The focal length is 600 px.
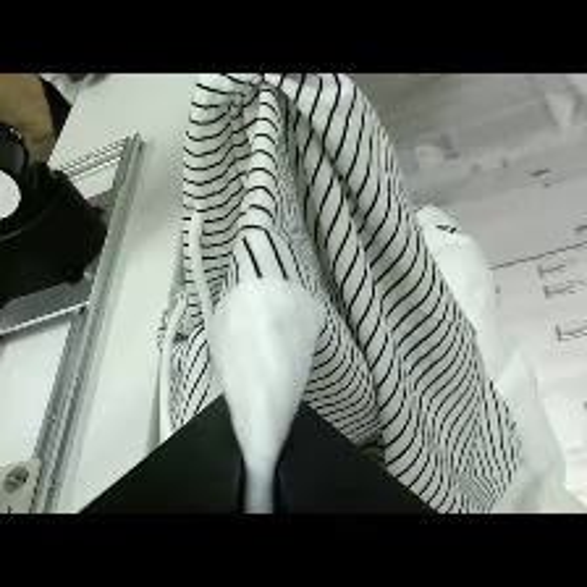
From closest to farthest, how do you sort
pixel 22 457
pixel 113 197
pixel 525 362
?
pixel 525 362
pixel 22 457
pixel 113 197

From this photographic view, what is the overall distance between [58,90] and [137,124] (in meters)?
0.40

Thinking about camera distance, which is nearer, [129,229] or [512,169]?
[512,169]

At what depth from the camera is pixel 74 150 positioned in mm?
933

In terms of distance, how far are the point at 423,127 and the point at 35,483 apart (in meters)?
0.47

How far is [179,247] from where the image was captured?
62.1 cm

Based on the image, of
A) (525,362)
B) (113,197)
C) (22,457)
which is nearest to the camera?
(525,362)

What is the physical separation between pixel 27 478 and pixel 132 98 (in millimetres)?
690

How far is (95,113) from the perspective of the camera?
1000 millimetres

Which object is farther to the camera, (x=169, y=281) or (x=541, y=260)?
(x=169, y=281)

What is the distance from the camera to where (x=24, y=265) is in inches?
24.52

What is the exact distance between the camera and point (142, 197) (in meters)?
0.73

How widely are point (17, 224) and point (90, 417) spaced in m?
0.22

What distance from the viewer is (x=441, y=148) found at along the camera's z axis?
54.1 centimetres

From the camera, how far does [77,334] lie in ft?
1.93

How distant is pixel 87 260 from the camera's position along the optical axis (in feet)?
2.09

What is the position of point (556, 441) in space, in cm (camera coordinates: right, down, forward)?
(16.6, 6.4, 33.2)

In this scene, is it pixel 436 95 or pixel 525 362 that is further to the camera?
pixel 436 95

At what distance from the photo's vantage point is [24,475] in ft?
1.58

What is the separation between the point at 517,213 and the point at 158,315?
1.041ft

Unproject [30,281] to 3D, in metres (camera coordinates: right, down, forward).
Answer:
(-0.239, -0.047, 0.639)

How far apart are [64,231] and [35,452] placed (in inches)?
9.10

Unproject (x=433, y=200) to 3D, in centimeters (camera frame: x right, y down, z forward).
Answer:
(14.9, -10.5, 50.1)
